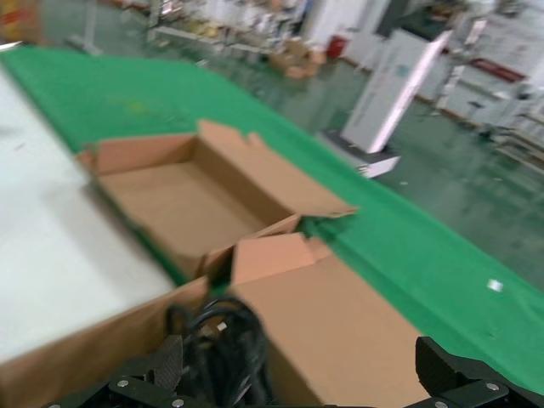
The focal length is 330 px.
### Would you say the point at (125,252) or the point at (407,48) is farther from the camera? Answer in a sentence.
For the point at (125,252) versus the point at (407,48), the deeper object is the point at (407,48).

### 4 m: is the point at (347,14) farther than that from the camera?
Yes

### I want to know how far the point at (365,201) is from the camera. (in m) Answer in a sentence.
In this image, the depth of the point at (365,201) is roughly 0.72 m.

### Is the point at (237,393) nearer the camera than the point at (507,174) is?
Yes

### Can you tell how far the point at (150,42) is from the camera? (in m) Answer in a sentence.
The camera depth at the point at (150,42) is 3.99 m.

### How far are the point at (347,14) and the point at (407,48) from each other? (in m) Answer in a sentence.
The vector from the point at (347,14) to the point at (407,48) has a length of 5.02 m.

